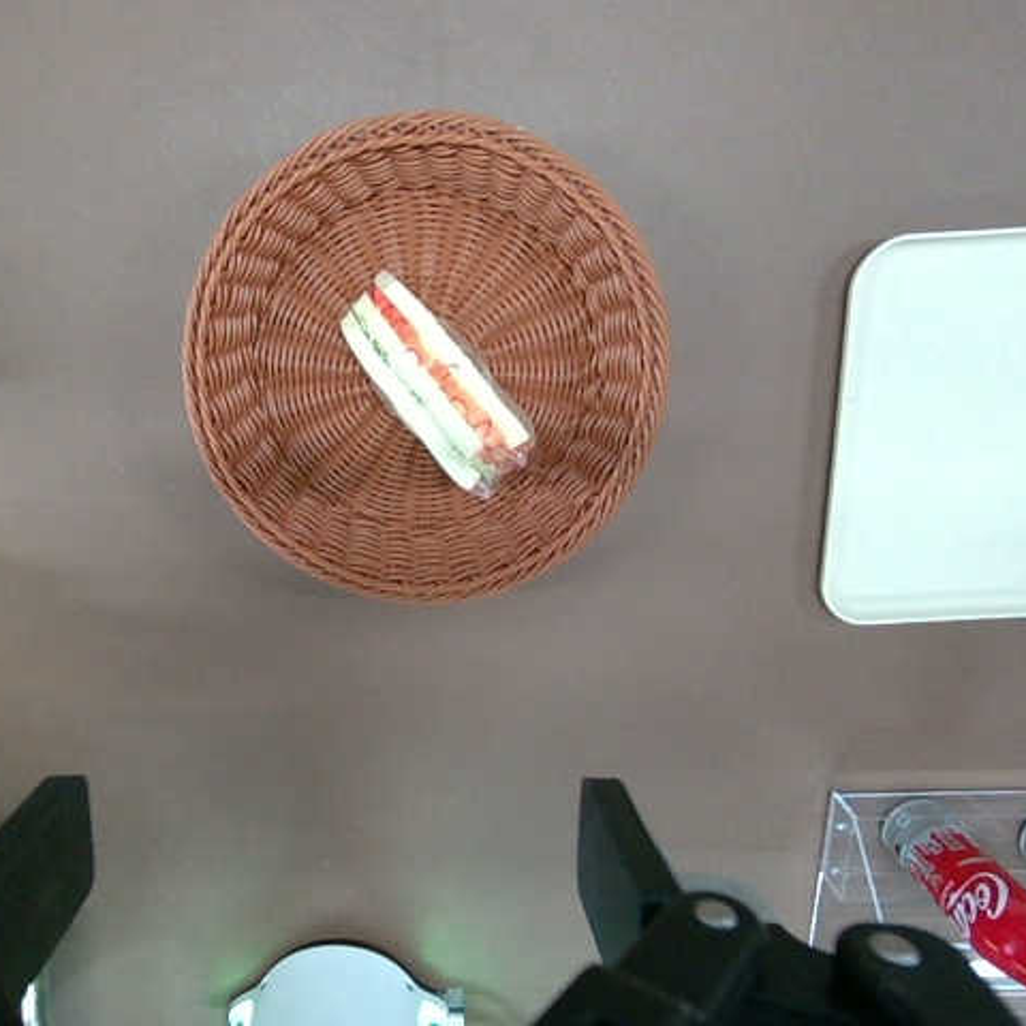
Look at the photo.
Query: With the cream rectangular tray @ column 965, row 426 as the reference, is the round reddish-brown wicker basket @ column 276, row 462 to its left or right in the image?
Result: Left
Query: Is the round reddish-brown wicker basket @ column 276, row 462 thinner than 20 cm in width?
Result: No
